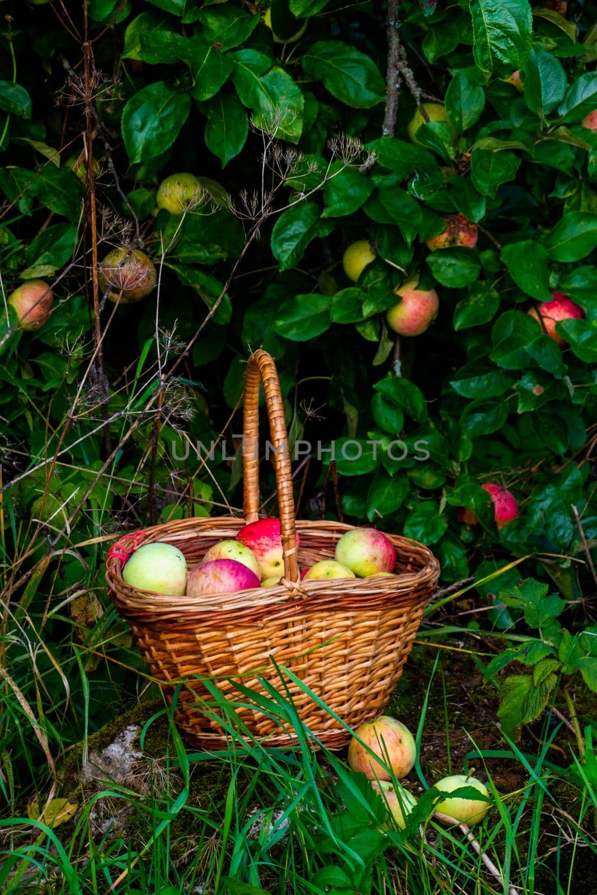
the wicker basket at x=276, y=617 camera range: 124.7cm
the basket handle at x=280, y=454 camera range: 128.2cm
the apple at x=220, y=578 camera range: 132.2cm
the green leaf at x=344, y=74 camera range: 156.8cm
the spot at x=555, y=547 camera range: 166.8cm
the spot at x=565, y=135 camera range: 151.6cm
